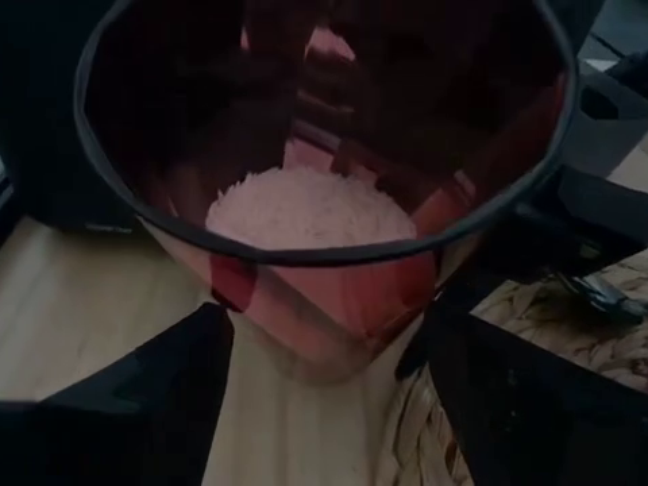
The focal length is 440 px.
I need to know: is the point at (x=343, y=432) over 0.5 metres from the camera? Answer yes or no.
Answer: no
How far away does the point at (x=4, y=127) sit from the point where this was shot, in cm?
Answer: 20.6 centimetres
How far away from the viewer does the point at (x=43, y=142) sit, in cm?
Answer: 21.1 centimetres
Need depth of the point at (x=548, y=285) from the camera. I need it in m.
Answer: 0.285 metres
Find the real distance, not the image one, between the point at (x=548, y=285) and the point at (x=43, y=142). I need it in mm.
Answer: 303 millimetres
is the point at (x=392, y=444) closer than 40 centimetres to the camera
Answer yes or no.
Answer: yes
